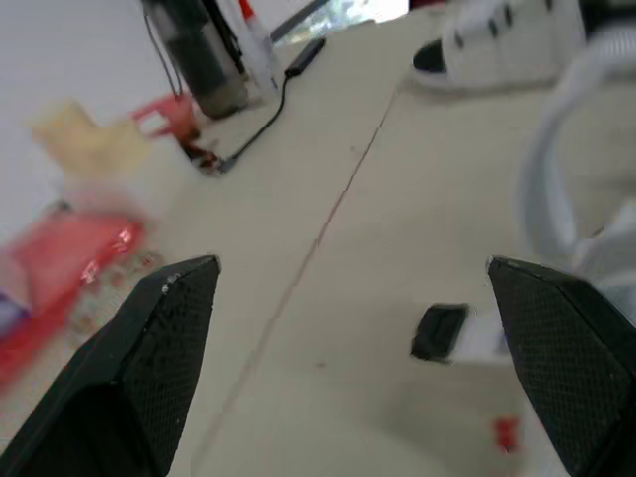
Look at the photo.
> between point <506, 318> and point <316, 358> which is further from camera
point <316, 358>
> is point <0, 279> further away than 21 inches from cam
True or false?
false
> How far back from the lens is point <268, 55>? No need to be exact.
roughly 21 inches
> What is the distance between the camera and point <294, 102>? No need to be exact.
roughly 20 inches
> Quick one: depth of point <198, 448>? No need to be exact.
roughly 8 inches
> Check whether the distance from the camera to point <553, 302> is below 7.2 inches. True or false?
true
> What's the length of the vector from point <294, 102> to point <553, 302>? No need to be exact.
roughly 18 inches
